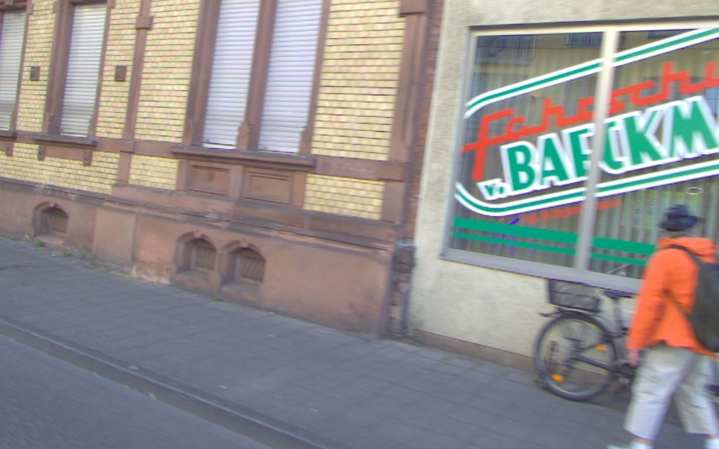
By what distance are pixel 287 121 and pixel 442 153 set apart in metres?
2.16

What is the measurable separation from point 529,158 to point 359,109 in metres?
1.95

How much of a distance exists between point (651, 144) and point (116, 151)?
7.26 meters

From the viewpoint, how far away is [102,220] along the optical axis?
28.1 feet

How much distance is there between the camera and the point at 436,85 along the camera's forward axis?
6.25m

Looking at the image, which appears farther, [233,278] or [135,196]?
[135,196]

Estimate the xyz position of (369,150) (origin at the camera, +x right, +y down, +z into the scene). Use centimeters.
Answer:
(11, -77, 647)

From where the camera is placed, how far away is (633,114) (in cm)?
530

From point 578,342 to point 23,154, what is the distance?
9366 millimetres

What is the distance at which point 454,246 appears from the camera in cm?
651

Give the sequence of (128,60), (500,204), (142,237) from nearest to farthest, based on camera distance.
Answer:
(500,204), (142,237), (128,60)

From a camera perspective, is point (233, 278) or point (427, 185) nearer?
point (427, 185)

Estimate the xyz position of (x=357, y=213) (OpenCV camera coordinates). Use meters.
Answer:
(-0.02, -0.12, 6.54)

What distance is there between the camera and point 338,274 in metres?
6.43

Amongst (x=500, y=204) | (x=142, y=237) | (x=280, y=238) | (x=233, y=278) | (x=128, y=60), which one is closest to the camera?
(x=500, y=204)

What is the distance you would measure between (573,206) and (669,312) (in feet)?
7.34

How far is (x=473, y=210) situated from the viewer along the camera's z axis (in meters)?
6.07

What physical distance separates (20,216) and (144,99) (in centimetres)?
337

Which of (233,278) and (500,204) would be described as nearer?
(500,204)

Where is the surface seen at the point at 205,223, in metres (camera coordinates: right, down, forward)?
(-1.92, -0.01, 7.56)

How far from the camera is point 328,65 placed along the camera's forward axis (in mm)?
6864

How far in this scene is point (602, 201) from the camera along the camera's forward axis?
18.4 feet

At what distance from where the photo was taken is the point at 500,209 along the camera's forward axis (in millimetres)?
5914
